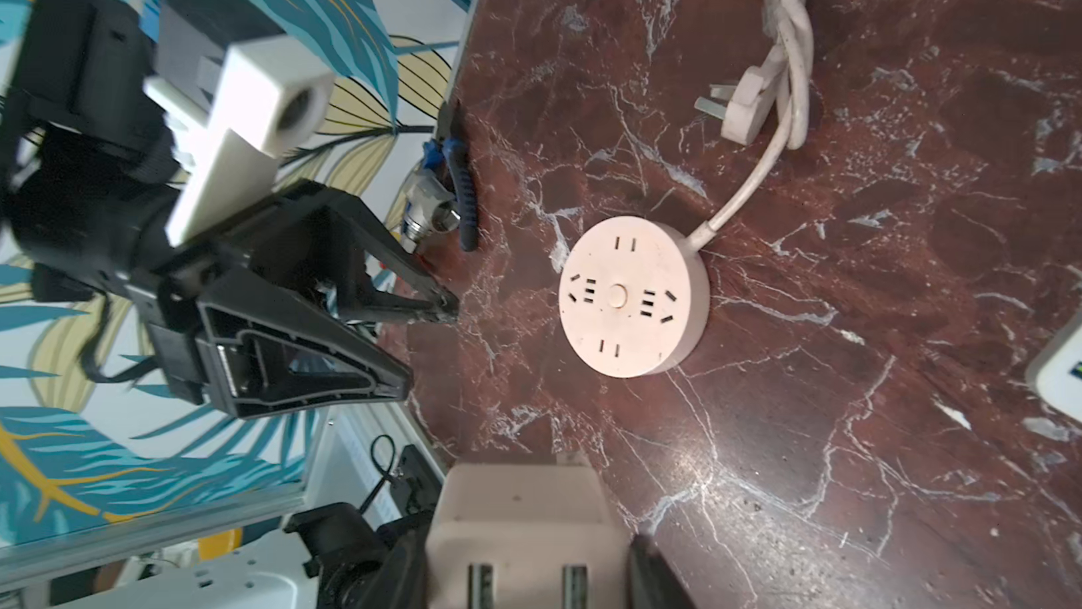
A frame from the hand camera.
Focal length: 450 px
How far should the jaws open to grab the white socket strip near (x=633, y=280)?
103 millimetres.

